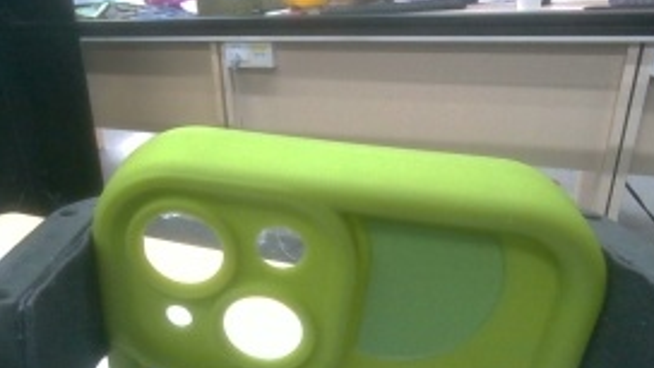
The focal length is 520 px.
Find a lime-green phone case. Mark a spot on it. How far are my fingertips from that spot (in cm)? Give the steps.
Where the fingertips would meet: pixel (312, 228), depth: about 11.2 cm
Lime-green phone case: pixel (354, 287), depth: about 8.0 cm
Ahead = object depth - fingertip depth = 8.0 - 11.2 = -3.2 cm
Right of the fingertips: about 0.4 cm
Down from the fingertips: about 0.7 cm
Straight-line distance = sqrt(ahead^2 + right^2 + down^2) = sqrt((-3.2)^2 + 0.4^2 + 0.7^2) = 3.3 cm
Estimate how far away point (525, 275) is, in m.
0.077
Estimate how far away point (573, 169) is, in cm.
148.5
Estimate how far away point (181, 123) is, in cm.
197.5
